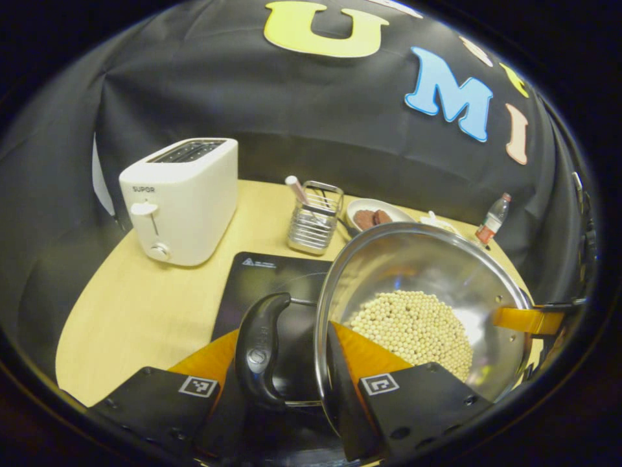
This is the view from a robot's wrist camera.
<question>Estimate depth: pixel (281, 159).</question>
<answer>Roughly 19.3 inches.</answer>
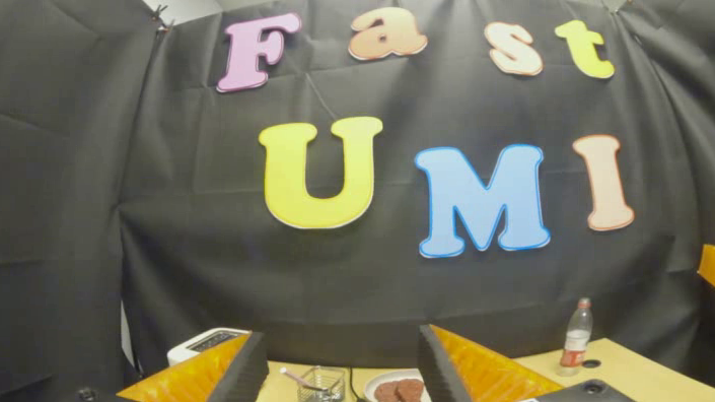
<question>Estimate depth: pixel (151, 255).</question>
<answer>Roughly 32.7 inches.</answer>
